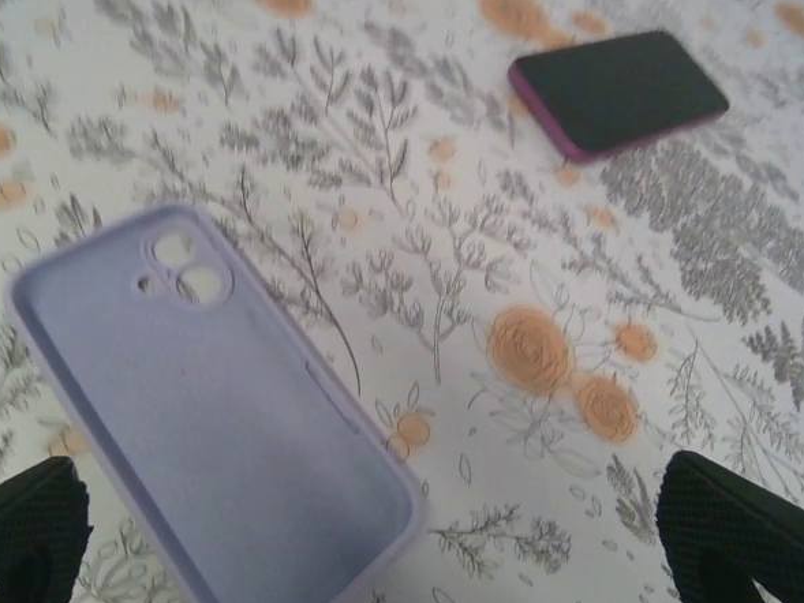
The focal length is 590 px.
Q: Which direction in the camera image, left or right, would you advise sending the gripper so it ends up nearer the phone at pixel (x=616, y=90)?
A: right
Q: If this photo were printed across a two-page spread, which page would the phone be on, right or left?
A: right
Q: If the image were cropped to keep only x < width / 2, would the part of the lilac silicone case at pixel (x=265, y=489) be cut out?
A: no
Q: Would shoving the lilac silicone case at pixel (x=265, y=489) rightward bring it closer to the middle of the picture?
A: yes
